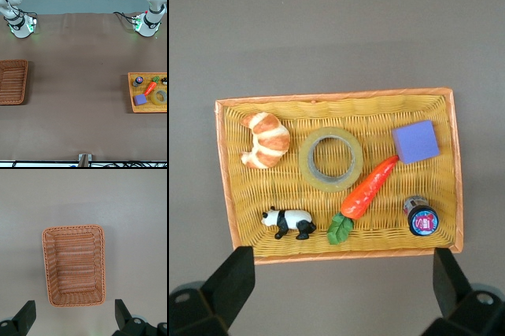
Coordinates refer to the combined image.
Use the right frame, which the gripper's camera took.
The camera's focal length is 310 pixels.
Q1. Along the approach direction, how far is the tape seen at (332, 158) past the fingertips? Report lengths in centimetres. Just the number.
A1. 40.8

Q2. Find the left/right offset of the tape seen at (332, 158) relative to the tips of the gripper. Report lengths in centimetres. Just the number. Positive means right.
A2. -4.7

